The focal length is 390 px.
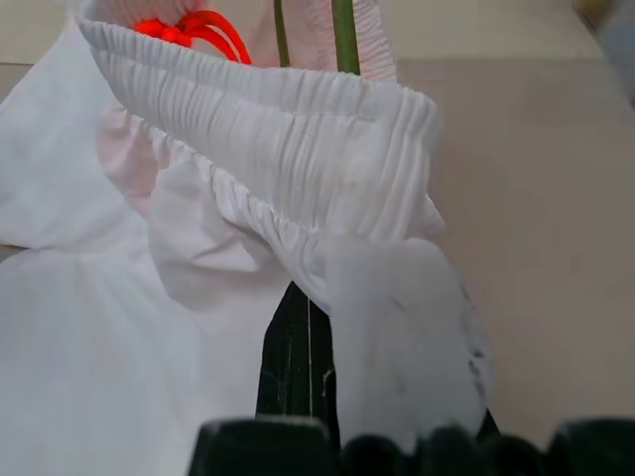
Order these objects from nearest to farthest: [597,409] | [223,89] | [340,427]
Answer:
1. [340,427]
2. [223,89]
3. [597,409]

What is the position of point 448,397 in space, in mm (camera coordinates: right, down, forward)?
(25, 30, 70)

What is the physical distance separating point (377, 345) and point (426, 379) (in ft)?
0.036

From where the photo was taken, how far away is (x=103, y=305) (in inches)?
9.06

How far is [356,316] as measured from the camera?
0.077 m

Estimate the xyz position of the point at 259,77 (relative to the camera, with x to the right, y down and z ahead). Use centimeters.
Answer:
(-1.2, -3.5, 8.7)

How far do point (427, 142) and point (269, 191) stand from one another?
0.034 metres

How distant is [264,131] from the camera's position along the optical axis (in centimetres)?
8.3

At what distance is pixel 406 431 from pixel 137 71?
110 mm

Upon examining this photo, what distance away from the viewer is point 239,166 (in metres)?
0.091

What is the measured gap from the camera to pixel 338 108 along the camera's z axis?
7.4cm

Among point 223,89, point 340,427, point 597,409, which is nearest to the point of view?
point 340,427

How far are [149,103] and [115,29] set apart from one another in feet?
0.065

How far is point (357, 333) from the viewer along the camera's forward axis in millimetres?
76

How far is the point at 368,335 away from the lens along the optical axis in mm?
77

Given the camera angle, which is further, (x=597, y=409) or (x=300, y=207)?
(x=597, y=409)

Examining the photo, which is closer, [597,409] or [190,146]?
[190,146]

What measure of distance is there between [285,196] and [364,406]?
42 millimetres

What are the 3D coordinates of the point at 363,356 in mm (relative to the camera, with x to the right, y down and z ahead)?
(9, 23, 74)

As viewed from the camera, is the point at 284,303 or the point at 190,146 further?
the point at 190,146

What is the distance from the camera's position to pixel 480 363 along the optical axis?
7.8cm

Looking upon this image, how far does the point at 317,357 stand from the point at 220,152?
0.056 m

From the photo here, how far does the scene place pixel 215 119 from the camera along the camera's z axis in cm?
9.6
